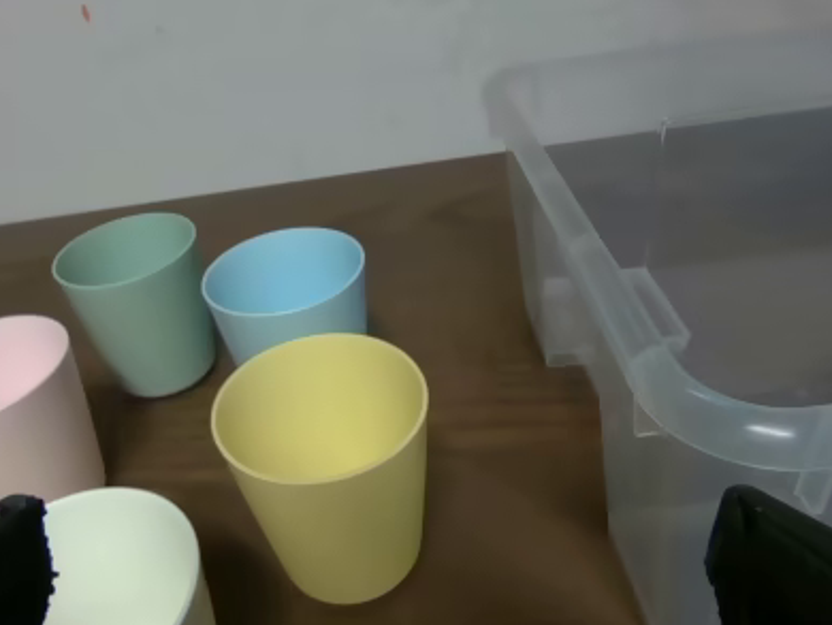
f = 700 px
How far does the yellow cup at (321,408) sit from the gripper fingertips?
It measures 191 millimeters.

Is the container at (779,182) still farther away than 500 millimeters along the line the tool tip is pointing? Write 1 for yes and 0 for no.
0

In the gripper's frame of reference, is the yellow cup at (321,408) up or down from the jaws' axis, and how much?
Move the gripper 99 millimeters down.

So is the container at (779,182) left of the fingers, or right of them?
right

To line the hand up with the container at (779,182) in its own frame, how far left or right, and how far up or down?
The gripper should go 238 millimeters right and 50 millimeters down.

